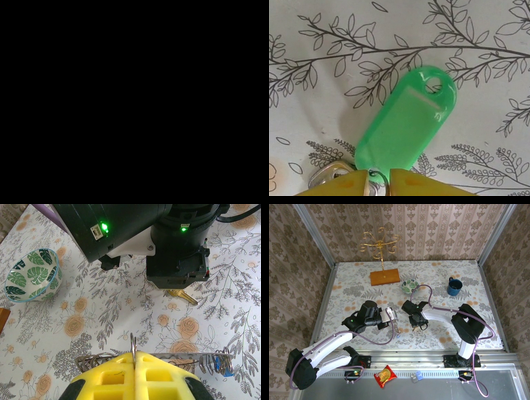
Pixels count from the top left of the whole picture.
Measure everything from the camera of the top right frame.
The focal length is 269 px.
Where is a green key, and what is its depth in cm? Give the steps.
Location: (406, 118)
Opposite edges: (381, 108), (430, 141)
Size in the image = √((430 − 381)² + (141 − 108)²) = 59 px
Actual size ≈ 2.3 cm
Distance = focal length × actual size / size in the image = 269 × 2.3 / 59 = 10.5 cm
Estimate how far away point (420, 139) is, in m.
0.099
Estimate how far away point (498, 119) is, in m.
0.100
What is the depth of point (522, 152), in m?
0.105
